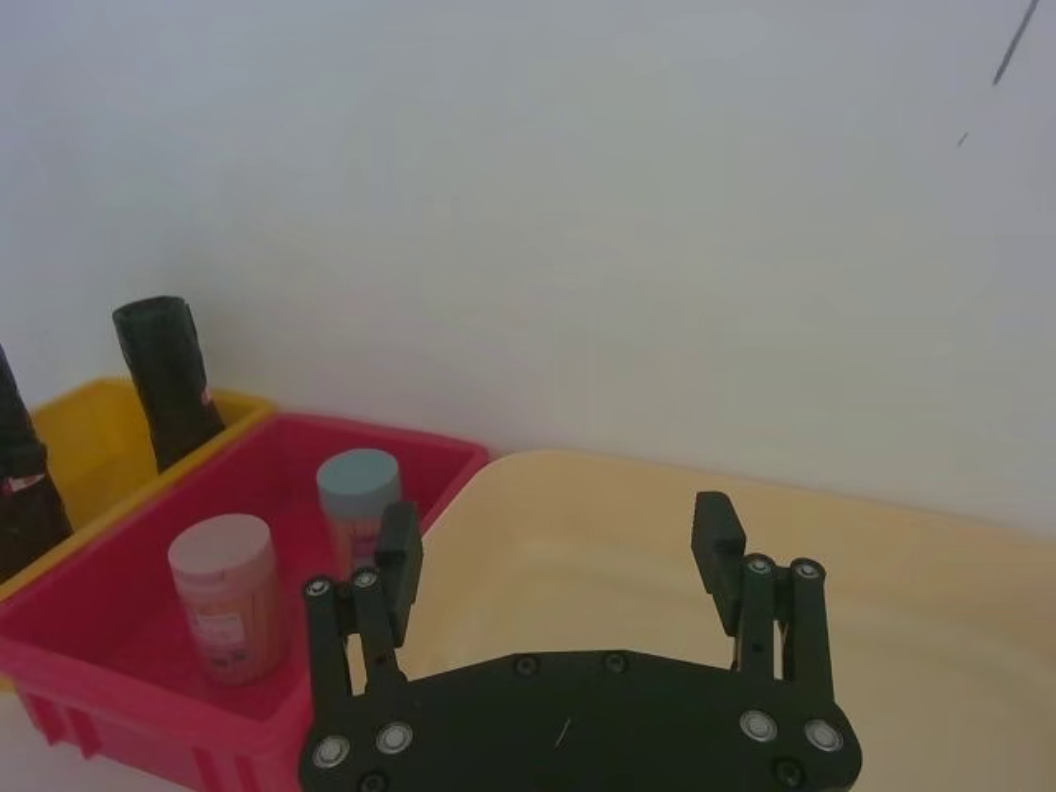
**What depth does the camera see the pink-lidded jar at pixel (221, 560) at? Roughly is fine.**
approx. 324 millimeters

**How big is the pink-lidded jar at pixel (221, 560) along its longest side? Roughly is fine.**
approx. 90 millimeters

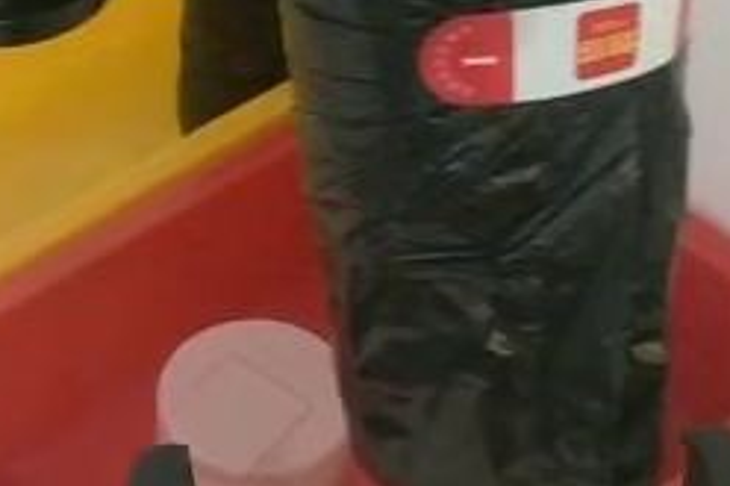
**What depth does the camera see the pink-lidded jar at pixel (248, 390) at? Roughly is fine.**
approx. 289 millimeters

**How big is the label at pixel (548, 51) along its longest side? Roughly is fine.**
approx. 32 millimeters

